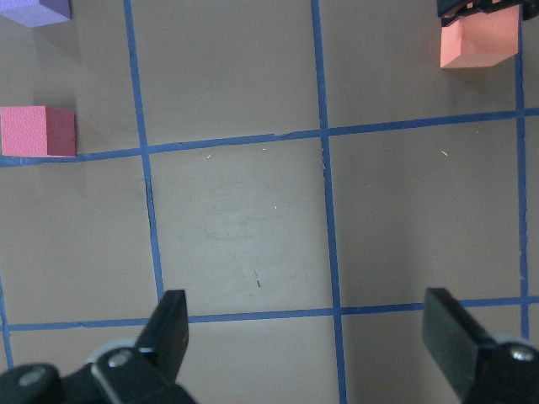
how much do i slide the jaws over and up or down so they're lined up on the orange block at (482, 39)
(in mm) right 202; up 153
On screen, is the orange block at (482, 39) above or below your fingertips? above
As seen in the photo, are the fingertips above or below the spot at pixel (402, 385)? above
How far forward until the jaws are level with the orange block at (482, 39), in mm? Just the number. 303
